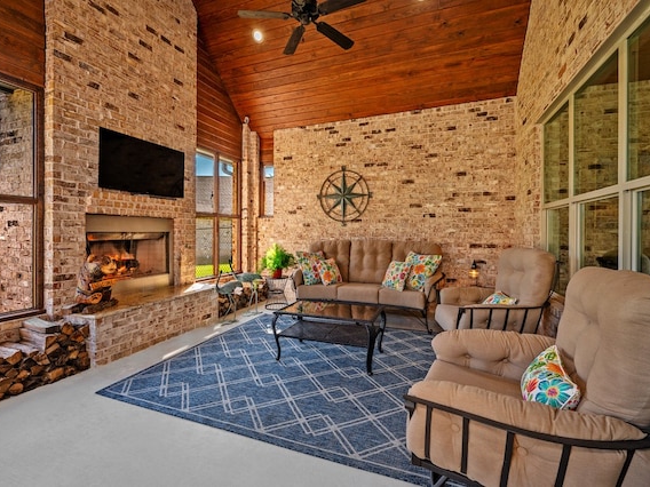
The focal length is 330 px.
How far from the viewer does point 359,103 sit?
5.55 meters

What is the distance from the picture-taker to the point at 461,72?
187 inches

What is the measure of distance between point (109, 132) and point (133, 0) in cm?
168

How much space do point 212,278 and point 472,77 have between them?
5078 millimetres

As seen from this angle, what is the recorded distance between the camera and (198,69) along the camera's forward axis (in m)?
5.25

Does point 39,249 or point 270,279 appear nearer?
point 39,249

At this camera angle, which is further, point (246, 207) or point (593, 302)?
point (246, 207)

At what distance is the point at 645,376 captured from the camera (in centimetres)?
106

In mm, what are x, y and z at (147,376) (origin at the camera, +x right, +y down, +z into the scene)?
(-1540, 1156, 2917)

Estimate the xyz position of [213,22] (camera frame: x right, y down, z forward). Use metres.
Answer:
(-1.65, -3.27, 4.96)

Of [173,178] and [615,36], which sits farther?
[173,178]

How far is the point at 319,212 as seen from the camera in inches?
239

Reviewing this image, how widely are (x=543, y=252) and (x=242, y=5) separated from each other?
487 centimetres

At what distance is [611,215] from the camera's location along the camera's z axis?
2314 millimetres

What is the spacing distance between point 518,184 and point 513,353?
3641 millimetres

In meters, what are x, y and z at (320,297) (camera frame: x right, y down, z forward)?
(-0.05, 0.78, 4.79)

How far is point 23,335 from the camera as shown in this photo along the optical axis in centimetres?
305

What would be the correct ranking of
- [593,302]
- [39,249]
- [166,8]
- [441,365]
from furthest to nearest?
[166,8], [39,249], [441,365], [593,302]

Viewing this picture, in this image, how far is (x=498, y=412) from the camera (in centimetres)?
117

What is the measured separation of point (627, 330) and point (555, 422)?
40 centimetres

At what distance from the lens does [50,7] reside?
3223mm

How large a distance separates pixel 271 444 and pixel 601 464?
5.28ft

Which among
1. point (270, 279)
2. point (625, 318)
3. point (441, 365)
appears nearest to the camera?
point (625, 318)
